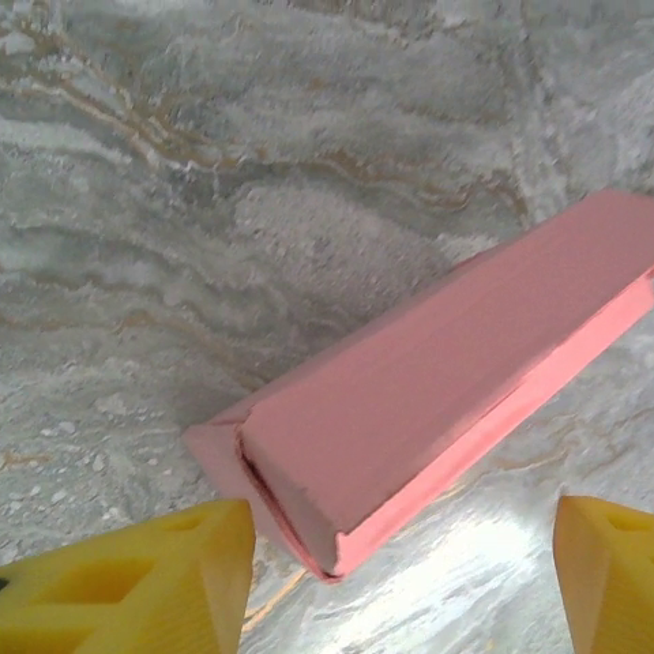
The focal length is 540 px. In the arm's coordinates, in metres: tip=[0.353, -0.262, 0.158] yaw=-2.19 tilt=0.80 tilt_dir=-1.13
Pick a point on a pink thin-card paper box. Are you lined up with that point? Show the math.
Pink thin-card paper box: at (344, 446)
Going straight down, the gripper lands at: (385, 524)
Offset right in the picture ≈ -0.004 m
Offset up in the picture ≈ 0.014 m
Picture right, in the arm's axes = (cos(yaw), sin(yaw)) = (cos(-2.19), sin(-2.19)) = (-0.580, -0.814)
Picture up, in the arm's axes = (-sin(yaw), cos(yaw)) = (0.814, -0.580)
Move = offset right · picture right + offset up · picture up = -0.004 · (-0.580, -0.814) + 0.014 · (0.814, -0.580) = (0.014, -0.005) m
Target = tip + move = (0.353, -0.262) + (0.014, -0.005) = (0.367, -0.267) m
Distance to move = √(0.014² + (-0.005)²) = 0.015 m
Lined up (within 0.02 m)? 0.015 < 0.02, so yes
